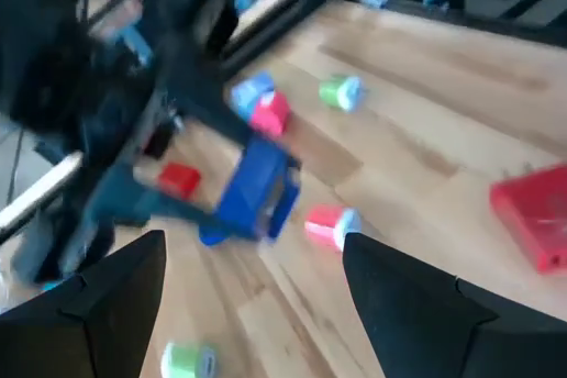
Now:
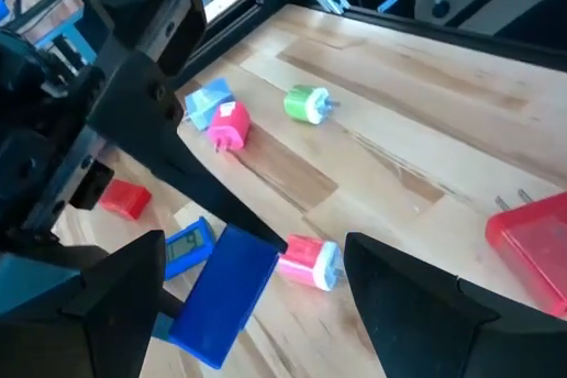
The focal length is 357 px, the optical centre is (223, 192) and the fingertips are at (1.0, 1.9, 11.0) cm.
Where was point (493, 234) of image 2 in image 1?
[498, 204]
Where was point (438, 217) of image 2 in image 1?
[452, 189]
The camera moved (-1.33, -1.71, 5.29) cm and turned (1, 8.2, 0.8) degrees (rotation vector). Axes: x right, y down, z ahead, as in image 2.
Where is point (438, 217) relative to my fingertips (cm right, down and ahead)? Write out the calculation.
Same point in image 1: (452, 189)
Lens distortion: small
With the camera's turn undone = (452, 189) rotated by (-1, -8.2, -0.8) degrees = (386, 193)
Parallax in x = 386 − 438 = -52 px
Pixels from centre = 386 − 223 = 163 px
Depth = (focal length × move right − pixels from centre × move ahead) / parallax = (357 × (-1.33) − 163 × 5.29) / (-52) = (-474.81 − 862.27) / (-52) = -1337.08 / (-52) = 25.7 cm
Right of the camera ≈ 15.7 cm
Down from the camera ≈ 1.8 cm
Offset = (right, down, depth) − fingertips = (15.7, 1.8, 25.7) − (1.0, 1.9, 11.0) = (14.7, -0.1, 14.7) cm
Between the fingers? no
